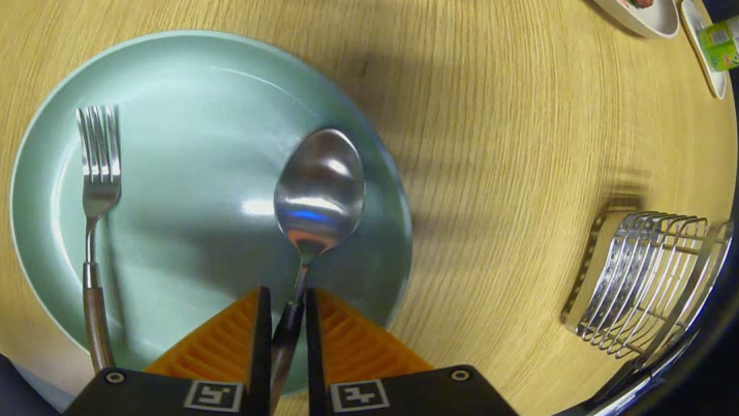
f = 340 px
Any idea how far the round wooden table near (467, 113) is from the point at (139, 291)?
(A) 13 cm
(B) 8 cm
(C) 21 cm
(D) 36 cm
Answer: C
If I'm looking through this camera, how far away is the pale green plate near (157, 82)?
(A) 13 cm
(B) 28 cm
(C) 59 cm
(D) 125 cm
Answer: A
If I'm looking through this camera, how far away is the point at (243, 397)?
(A) 1 cm
(B) 14 cm
(C) 7 cm
(D) 3 cm
Answer: C
Quick one: depth of the point at (139, 291)?
(A) 48 cm
(B) 27 cm
(C) 86 cm
(D) 15 cm
Answer: D
